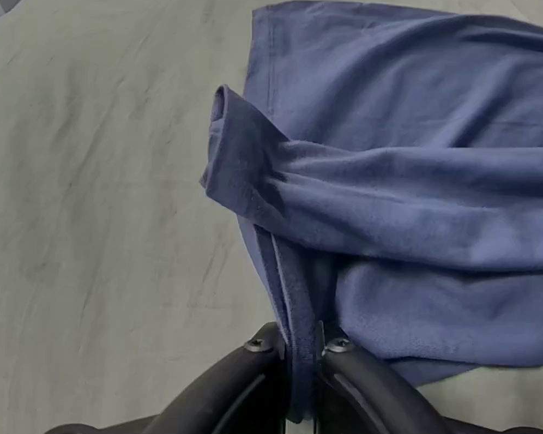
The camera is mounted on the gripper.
> Relative to the camera, is the point at [33, 124] nearer than the point at [305, 234]?
No
> Does the point at [355, 291] fall at a range of less than 70 millimetres from the camera?
No
> Depth of the point at [524, 222] from the viewer?
119 millimetres
> What's the length of the vector from the point at [305, 234] to the point at [54, 366]?
154 millimetres
> I'd like the distance from the camera to the point at [54, 366].
133 millimetres
> Would you say the point at [228, 160] sits under 200 millimetres away from the camera?
Yes
